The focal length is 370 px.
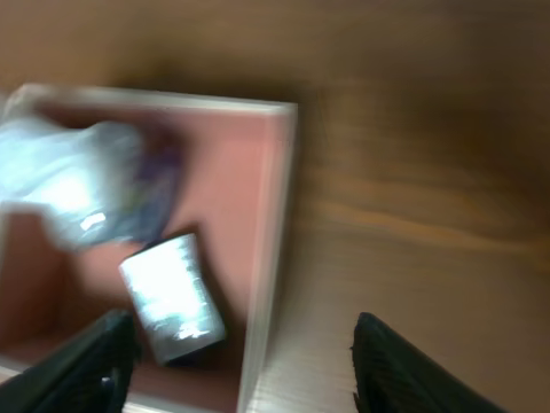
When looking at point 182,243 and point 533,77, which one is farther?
point 533,77

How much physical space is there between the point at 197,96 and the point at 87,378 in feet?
0.95

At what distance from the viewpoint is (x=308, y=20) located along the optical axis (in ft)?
1.05

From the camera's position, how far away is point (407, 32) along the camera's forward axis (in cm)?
31.3

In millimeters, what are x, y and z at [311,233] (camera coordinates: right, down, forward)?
(28, 22, 304)

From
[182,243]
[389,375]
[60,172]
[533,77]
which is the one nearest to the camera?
[389,375]

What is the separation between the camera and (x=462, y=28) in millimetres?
310

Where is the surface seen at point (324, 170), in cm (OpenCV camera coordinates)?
(4.0, -2.9, 30.8)

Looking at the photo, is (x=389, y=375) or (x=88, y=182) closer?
(x=389, y=375)

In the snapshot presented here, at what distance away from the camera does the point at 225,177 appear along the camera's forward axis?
1.024 ft

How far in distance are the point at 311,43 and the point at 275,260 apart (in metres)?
0.19

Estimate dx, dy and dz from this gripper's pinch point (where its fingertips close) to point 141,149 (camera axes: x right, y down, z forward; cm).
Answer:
(-7.5, -7.0, 13.4)

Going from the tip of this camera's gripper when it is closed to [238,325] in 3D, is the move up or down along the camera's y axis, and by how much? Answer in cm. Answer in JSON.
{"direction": "down", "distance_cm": 6.2}

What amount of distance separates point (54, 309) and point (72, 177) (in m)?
0.18

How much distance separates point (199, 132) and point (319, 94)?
0.343 ft

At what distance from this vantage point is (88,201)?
196mm

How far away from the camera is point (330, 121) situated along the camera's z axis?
312 millimetres

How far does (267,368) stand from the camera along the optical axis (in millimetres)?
297

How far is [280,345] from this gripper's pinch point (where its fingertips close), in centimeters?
21.8

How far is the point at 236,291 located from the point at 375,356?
23.1 centimetres

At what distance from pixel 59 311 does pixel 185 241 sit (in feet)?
0.46

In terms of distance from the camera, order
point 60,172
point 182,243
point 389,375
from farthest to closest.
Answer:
1. point 182,243
2. point 60,172
3. point 389,375

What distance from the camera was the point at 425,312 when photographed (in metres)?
0.29

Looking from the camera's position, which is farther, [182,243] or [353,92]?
[353,92]

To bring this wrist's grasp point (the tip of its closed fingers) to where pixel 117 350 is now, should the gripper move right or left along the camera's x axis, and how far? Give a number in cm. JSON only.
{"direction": "left", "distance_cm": 2.7}

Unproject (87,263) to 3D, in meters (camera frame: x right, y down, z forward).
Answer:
(-0.166, 0.050, 0.315)

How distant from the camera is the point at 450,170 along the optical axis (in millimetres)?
300
